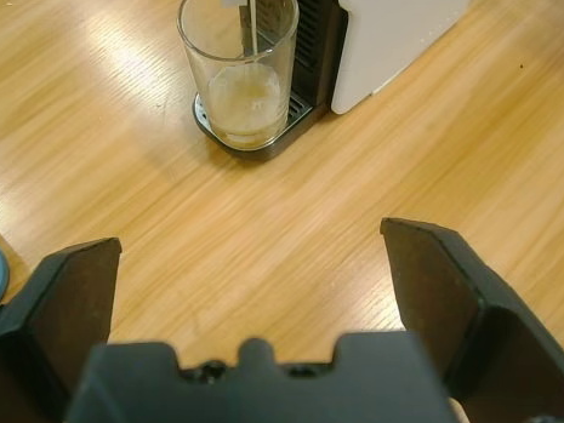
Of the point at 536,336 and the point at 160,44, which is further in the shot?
the point at 160,44

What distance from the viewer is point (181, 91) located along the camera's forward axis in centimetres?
34.5

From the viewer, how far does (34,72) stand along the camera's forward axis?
0.352m

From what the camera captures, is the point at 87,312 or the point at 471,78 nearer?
the point at 87,312

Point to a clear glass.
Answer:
[238, 57]

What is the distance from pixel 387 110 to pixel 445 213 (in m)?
0.106

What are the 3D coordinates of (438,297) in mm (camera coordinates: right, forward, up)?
(39, 91, -22)

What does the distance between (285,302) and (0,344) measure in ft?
0.684

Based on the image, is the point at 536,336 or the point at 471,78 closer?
the point at 536,336

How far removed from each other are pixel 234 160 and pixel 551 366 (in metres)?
0.274

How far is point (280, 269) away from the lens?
0.270 m

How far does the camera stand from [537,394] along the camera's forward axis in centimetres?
6.6

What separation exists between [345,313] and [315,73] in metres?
0.176

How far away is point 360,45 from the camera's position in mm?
271

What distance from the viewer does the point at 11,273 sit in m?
0.263

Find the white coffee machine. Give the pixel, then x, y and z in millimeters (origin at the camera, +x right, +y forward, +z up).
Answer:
(405, 5), at (84, 278, 140)

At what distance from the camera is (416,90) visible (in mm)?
350

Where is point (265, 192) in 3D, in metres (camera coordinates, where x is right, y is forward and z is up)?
(-0.014, 0.300, 0.015)

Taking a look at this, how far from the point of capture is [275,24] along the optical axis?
259 millimetres
